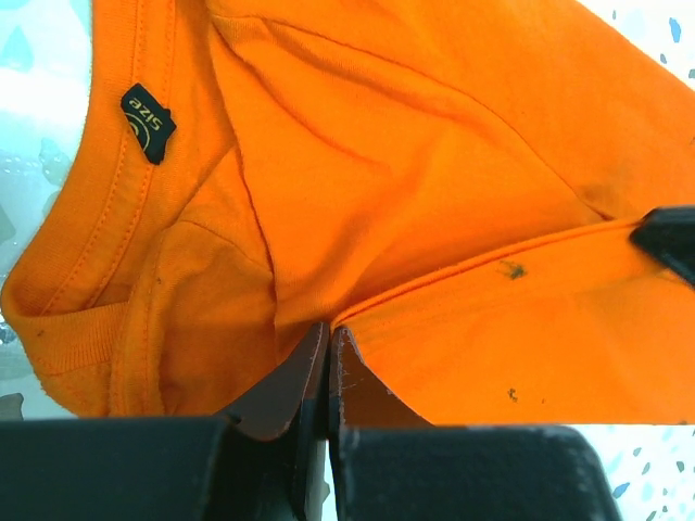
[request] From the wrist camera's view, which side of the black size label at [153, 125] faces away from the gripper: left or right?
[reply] Left.
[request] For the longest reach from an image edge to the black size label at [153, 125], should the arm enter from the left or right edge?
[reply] Right.
